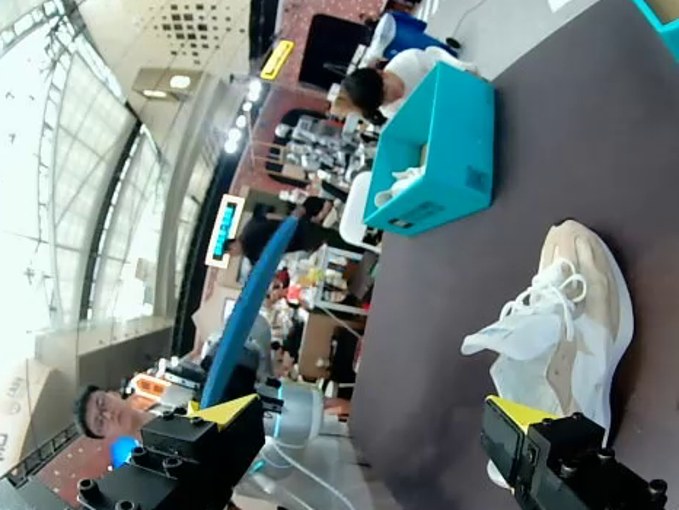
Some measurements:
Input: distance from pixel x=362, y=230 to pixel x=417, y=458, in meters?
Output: 1.394 meters
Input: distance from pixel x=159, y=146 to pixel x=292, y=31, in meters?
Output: 3.488 meters
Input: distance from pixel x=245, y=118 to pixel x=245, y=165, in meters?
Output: 1.078 meters
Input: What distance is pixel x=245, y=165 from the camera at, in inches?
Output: 252.5 inches
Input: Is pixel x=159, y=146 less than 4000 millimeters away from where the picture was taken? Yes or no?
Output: no
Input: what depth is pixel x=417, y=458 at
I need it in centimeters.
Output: 49.8 centimeters
